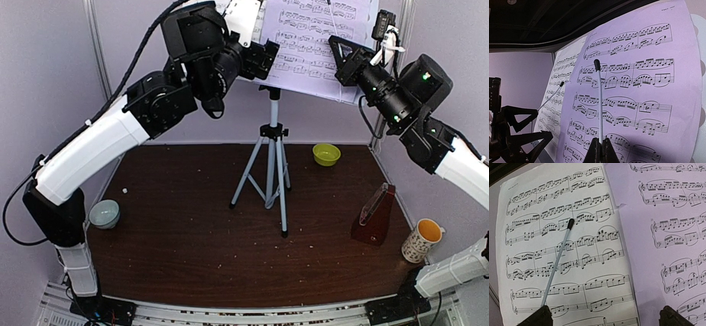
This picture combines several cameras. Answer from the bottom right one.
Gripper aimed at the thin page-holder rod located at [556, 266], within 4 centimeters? no
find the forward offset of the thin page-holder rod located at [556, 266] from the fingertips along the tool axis roughly 4.9 centimeters
